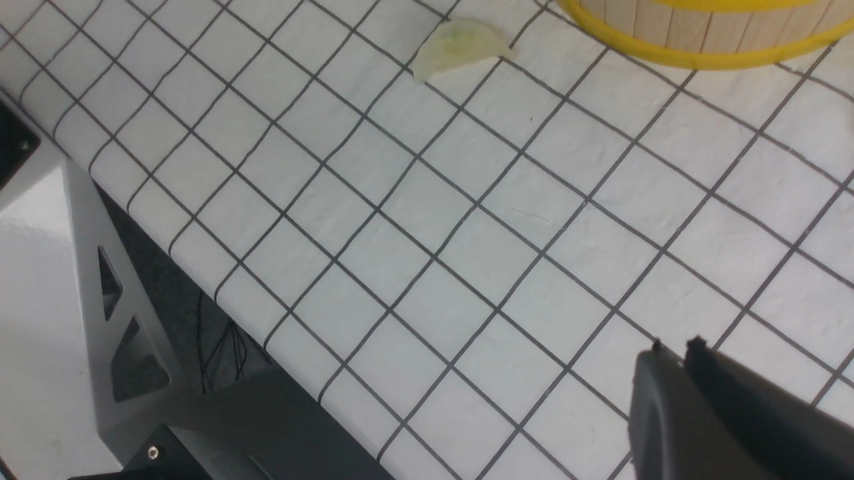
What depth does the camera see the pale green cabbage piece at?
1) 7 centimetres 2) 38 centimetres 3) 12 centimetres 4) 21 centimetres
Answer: 2
